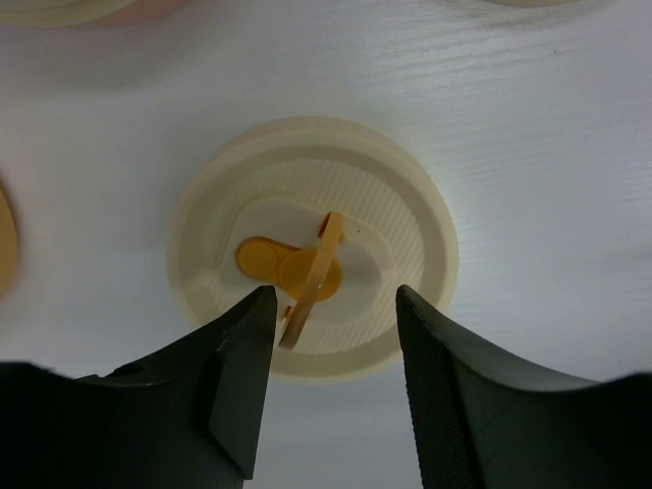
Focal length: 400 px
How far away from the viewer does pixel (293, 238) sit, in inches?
That's 5.9 inches.
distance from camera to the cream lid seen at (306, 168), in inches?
Roughly 5.6 inches.
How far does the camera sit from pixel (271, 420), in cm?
It's roughly 21.8 centimeters from the lens.
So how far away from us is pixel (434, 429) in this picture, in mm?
Roughly 91 millimeters from the viewpoint.
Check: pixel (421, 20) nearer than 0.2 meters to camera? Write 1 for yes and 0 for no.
1
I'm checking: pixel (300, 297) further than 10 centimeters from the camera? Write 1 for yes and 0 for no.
1
